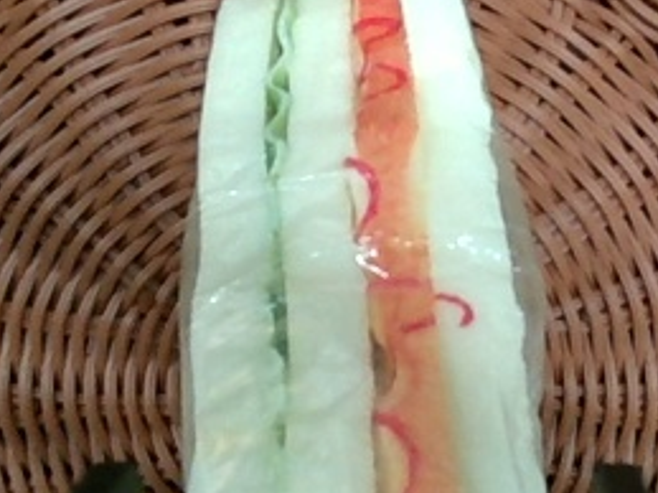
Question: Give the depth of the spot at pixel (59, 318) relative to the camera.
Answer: Roughly 23 cm from the viewpoint.

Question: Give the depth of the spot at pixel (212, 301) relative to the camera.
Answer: Roughly 15 cm from the viewpoint.

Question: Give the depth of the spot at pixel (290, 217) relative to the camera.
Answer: Roughly 16 cm from the viewpoint.

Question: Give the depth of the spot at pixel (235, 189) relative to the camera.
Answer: Roughly 16 cm from the viewpoint.

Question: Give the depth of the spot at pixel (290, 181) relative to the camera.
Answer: Roughly 16 cm from the viewpoint.

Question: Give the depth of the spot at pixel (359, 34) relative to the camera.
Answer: Roughly 17 cm from the viewpoint.

